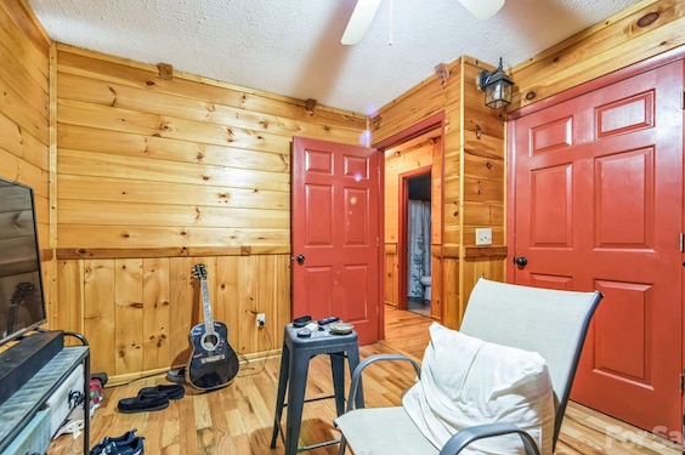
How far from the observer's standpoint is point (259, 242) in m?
2.90

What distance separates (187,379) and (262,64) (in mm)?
2445

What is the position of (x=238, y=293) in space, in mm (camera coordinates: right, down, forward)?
(-916, 579, 2776)

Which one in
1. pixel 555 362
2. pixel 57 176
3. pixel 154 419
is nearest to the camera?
pixel 555 362

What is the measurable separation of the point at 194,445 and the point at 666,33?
11.1ft

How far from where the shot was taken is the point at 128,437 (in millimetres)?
1613

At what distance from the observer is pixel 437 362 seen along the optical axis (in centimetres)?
124

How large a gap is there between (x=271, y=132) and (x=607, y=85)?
8.18 ft

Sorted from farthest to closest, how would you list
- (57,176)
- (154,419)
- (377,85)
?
1. (377,85)
2. (57,176)
3. (154,419)

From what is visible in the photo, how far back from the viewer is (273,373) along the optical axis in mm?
2566

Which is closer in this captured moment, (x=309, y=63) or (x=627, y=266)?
(x=627, y=266)

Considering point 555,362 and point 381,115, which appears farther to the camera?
point 381,115

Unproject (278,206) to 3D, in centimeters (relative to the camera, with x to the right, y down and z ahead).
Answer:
(-60, -19, 300)

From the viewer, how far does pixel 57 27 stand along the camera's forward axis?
2.09 m

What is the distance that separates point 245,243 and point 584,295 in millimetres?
2430

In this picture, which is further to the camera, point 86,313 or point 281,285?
point 281,285

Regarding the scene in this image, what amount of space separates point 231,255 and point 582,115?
280 centimetres

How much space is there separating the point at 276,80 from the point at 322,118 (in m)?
0.62

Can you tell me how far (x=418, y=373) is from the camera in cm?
135

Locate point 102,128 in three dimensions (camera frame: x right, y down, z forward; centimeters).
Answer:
(-177, -73, 237)

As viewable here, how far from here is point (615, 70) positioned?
196cm

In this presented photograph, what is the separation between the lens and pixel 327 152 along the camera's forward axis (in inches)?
122

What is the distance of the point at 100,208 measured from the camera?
2.34 meters
